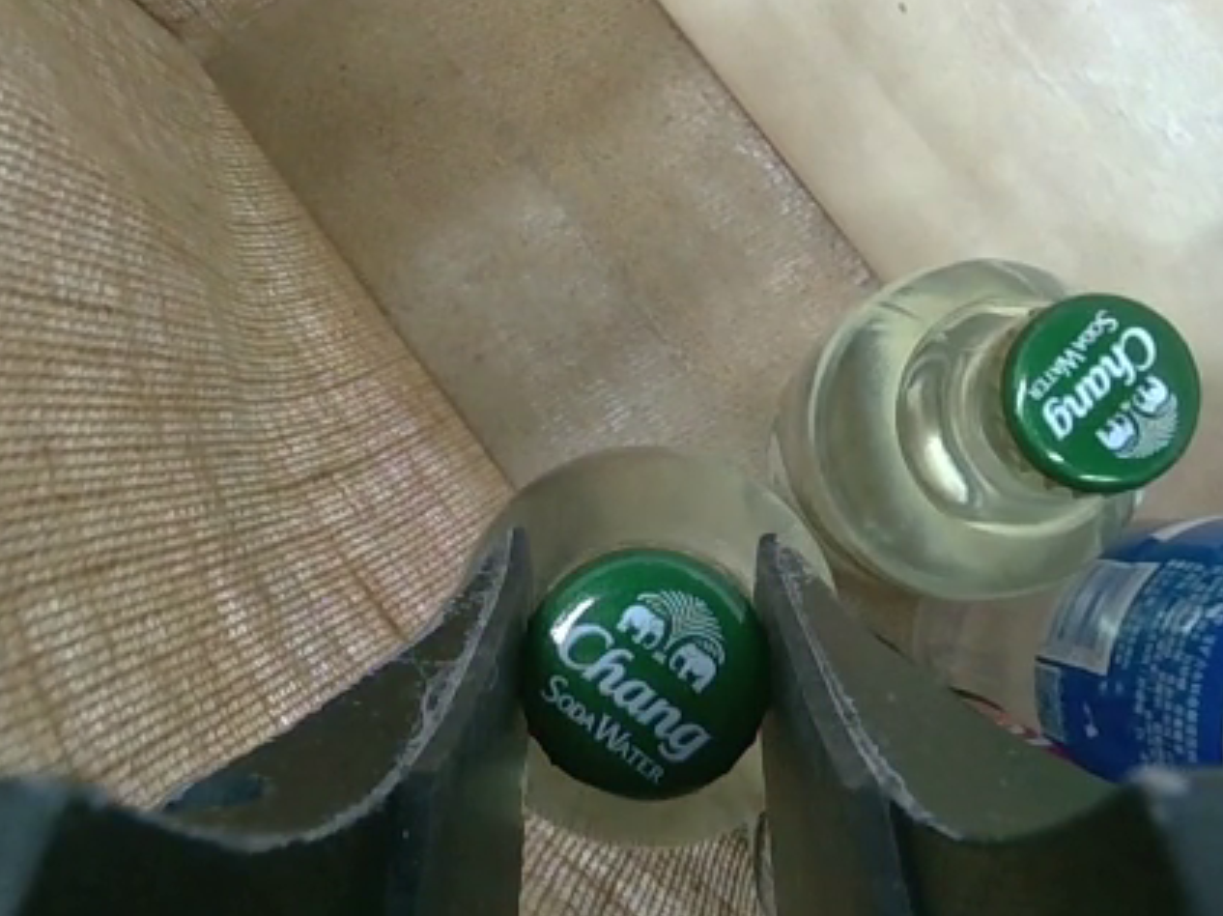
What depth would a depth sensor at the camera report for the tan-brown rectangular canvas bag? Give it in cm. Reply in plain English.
Its depth is about 15.3 cm.
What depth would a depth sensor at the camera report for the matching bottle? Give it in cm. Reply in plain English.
Its depth is about 15.0 cm.
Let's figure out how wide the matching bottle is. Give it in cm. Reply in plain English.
6.1 cm, roughly.
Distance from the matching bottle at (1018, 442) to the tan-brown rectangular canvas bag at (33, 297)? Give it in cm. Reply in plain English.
Just about 13.4 cm.
